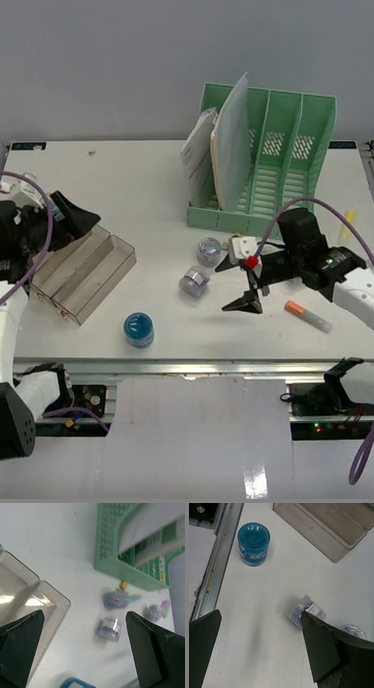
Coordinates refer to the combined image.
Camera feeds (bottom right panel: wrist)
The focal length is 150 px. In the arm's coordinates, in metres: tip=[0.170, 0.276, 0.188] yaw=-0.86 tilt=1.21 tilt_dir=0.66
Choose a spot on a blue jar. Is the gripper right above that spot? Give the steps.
Blue jar: at (253, 543)
Spot straight below the gripper: (252, 631)
Offset right in the image ≈ -0.008 m
Offset up in the image ≈ 0.162 m
Image right, in the arm's axes = (cos(yaw), sin(yaw)) = (cos(-0.86), sin(-0.86)) = (0.652, -0.758)
Image up, in the arm's axes = (-sin(yaw), cos(yaw)) = (0.758, 0.652)
Move = offset right × image right + offset up × image up = -0.008 × (0.652, -0.758) + 0.162 × (0.758, 0.652) = (0.118, 0.112) m
Goal = tip + move = (0.170, 0.276) + (0.118, 0.112) = (0.288, 0.388) m
Distance to move = √(0.118² + 0.112²) = 0.163 m
Lined up (within 0.02 m)? 0.163 ≥ 0.02, so no
